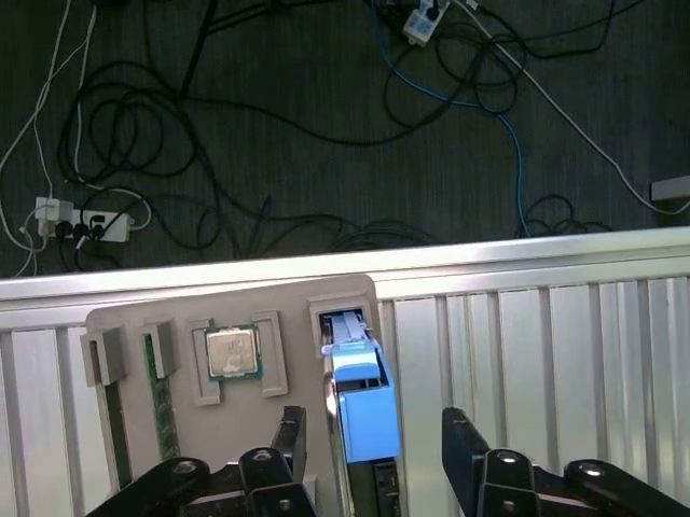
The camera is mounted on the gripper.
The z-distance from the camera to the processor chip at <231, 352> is 11.5in.
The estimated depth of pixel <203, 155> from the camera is 44.1in.
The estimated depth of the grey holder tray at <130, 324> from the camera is 11.8in.
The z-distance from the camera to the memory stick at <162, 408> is 11.2in.
